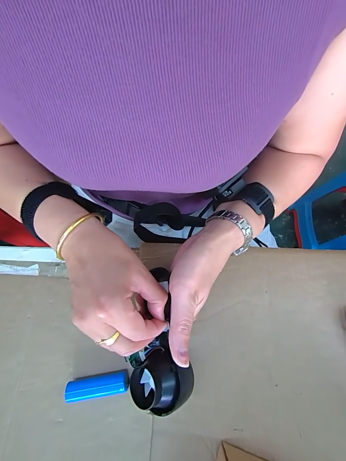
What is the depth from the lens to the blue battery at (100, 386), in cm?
27.4
